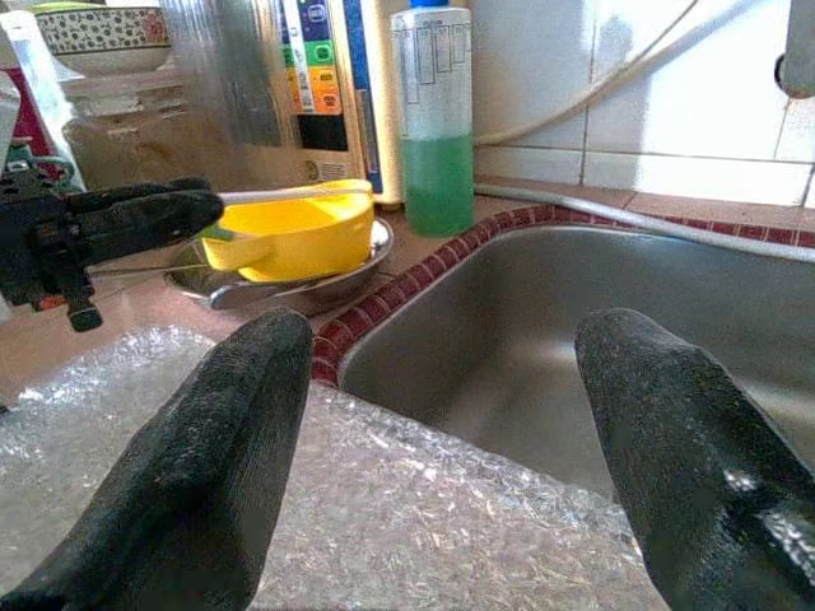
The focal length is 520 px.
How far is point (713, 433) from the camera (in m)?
0.062
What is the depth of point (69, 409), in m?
0.240
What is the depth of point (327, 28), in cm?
41.6
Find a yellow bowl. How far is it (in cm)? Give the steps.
Position in the image: (296, 238)
Edges: (203, 249), (372, 221)
Span in the image = √((372 - 203)² + (249 - 221)²) = 171 px
Physical span ≈ 10.6 cm
Distance = focal length × physical span / span in the image = 520 × 10.6 / 171 = 32.2 cm
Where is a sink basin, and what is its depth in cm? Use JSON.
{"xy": [474, 359], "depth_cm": 46.3}
